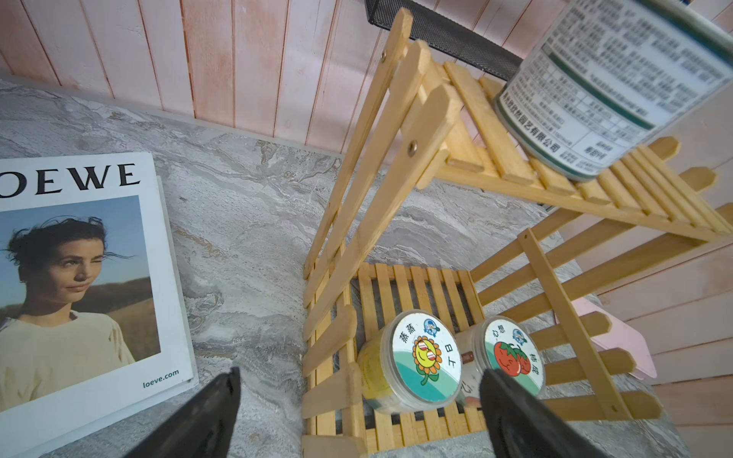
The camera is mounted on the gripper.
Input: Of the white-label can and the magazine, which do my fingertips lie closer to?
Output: the white-label can
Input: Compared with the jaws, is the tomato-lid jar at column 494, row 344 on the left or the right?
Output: right
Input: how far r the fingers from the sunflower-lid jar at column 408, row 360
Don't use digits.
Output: sixteen centimetres
